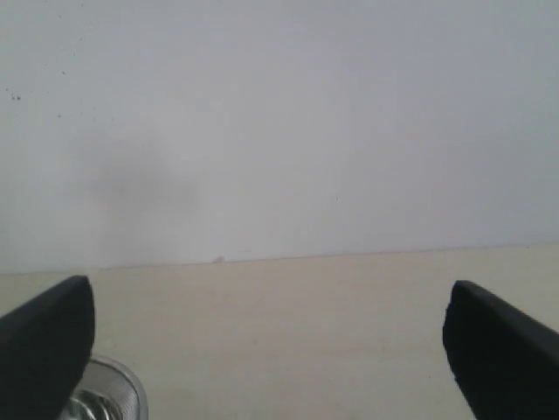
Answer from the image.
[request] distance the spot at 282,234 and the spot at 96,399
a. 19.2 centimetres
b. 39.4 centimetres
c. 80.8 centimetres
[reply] b
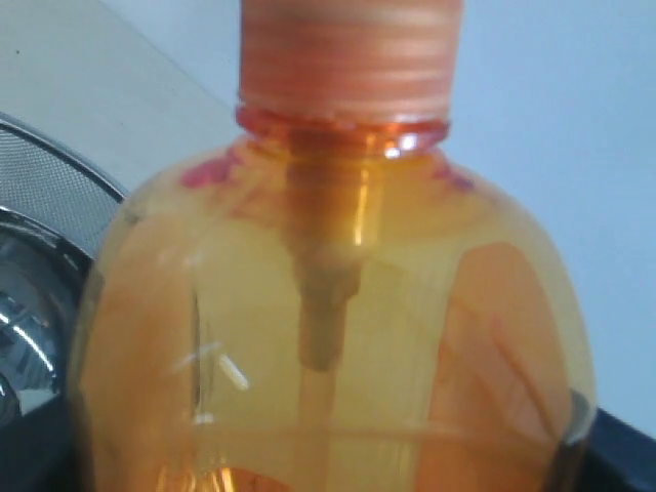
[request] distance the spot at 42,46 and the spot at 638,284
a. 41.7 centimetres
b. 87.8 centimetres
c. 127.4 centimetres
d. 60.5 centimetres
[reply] d
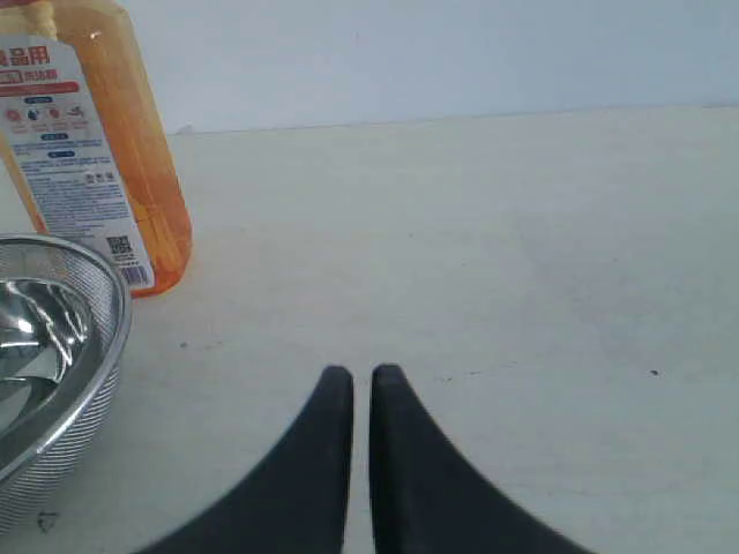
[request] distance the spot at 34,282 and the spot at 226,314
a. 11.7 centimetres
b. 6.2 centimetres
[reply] a
